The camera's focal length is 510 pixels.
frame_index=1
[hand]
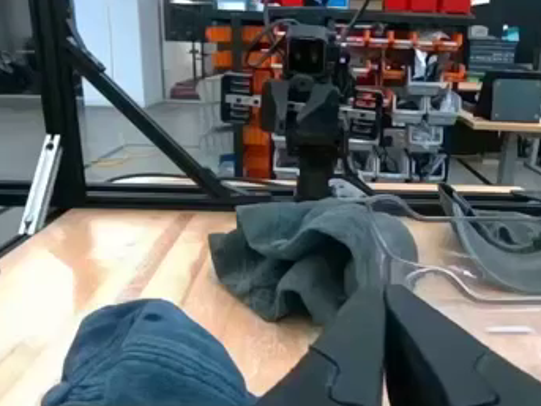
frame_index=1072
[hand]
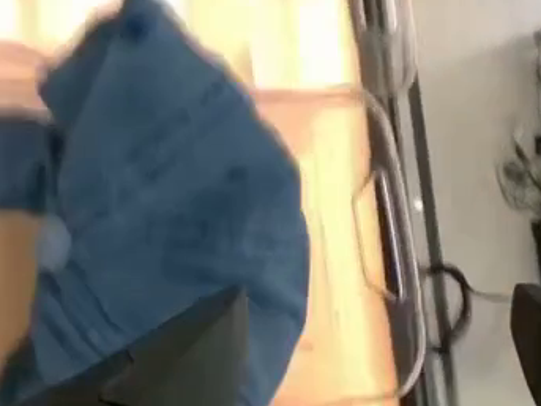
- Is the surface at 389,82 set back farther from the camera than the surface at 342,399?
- yes
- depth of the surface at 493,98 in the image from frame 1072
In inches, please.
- roughly 84.6 in
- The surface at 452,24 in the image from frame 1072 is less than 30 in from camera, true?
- no
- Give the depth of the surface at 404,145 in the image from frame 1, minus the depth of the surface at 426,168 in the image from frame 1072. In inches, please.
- 25.4 in
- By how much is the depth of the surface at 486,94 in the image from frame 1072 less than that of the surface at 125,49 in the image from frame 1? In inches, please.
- 120.4 in
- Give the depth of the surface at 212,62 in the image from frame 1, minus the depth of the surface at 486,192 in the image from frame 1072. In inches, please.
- 50.0 in
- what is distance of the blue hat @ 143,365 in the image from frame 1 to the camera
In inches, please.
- roughly 10.3 in
